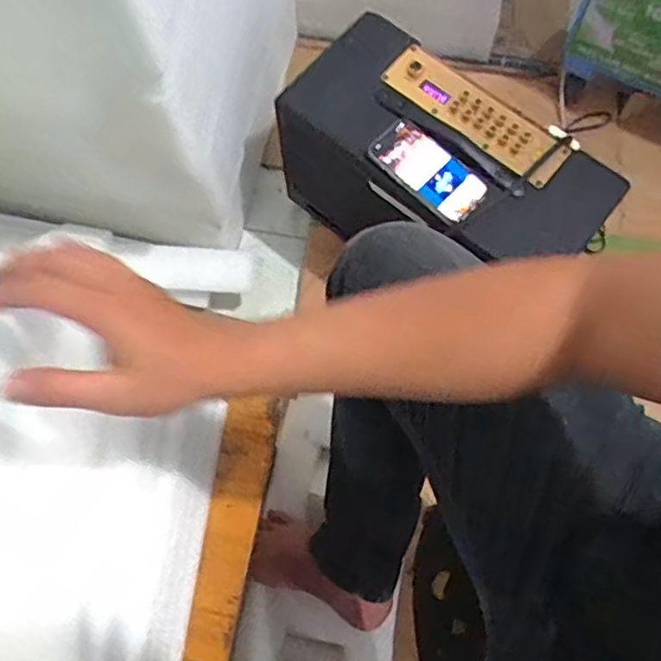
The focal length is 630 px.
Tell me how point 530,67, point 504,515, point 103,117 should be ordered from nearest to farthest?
1. point 504,515
2. point 103,117
3. point 530,67

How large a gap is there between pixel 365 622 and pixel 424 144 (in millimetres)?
659

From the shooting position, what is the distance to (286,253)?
1.220m

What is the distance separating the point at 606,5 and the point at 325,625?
1.147m

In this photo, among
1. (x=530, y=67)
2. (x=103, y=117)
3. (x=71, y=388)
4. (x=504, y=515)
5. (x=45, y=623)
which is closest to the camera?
(x=71, y=388)

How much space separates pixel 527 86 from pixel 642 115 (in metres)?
0.245

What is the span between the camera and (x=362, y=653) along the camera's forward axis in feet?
2.812

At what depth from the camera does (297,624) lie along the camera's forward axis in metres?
0.869

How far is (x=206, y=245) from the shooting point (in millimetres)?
1097

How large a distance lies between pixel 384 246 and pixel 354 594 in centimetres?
47.1

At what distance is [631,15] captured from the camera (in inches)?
44.43

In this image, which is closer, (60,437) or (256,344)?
(256,344)

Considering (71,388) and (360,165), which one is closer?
(71,388)

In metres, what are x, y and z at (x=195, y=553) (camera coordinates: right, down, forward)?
(-0.141, 0.234, 0.669)

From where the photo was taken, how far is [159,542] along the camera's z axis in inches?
22.90

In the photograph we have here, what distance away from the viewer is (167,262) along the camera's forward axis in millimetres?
1098

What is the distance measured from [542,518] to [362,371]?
236 millimetres

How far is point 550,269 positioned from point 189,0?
0.556 meters

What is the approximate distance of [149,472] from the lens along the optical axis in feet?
1.846

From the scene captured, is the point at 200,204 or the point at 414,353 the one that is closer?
the point at 414,353

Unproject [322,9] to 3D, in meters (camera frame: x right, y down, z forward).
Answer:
(-0.017, -0.713, 1.402)

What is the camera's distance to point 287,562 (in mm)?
815

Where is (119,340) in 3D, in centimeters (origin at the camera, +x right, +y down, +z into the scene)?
(-12.6, 0.6, 38.3)
